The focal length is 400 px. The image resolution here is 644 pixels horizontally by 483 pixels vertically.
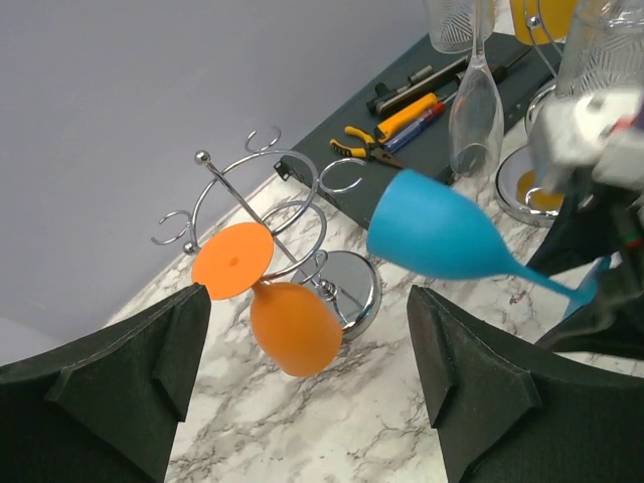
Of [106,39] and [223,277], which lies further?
[106,39]

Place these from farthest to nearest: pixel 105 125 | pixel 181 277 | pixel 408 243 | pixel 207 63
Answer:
pixel 181 277, pixel 207 63, pixel 105 125, pixel 408 243

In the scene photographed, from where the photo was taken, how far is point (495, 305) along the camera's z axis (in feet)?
1.593

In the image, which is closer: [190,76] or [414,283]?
[414,283]

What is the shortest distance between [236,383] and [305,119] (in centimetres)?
50.8

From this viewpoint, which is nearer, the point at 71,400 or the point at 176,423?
the point at 71,400

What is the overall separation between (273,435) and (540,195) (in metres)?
0.473

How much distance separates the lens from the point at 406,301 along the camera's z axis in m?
0.535

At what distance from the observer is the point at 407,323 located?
0.516m

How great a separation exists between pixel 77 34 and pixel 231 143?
0.275 metres

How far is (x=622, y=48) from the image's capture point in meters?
0.266

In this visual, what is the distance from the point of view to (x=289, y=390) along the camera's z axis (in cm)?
52.5

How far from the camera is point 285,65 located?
703mm

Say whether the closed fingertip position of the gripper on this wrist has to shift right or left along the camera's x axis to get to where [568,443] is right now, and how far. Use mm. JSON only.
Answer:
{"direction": "right", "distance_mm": 42}

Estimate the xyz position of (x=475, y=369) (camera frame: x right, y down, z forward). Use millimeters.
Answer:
(33, 27, 86)

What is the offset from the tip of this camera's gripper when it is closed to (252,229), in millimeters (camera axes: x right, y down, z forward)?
(-55, -33, 186)

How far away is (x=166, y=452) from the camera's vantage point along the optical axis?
0.367 feet

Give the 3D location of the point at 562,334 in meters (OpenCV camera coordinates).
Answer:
(0.156, 0.058, 0.256)

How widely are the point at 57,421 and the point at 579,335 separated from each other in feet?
0.888

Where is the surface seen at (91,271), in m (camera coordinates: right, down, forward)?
(-0.416, 0.044, 0.694)

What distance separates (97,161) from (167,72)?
0.579ft

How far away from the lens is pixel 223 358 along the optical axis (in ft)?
1.949

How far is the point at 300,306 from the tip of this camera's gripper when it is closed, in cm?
23.2

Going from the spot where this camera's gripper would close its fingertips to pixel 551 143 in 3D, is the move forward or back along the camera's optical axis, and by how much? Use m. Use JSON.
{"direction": "forward", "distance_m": 0.029}

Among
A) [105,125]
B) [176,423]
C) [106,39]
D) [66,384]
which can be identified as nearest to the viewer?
[66,384]

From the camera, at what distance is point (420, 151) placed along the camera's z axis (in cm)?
62.2

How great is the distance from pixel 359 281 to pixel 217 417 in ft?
0.893
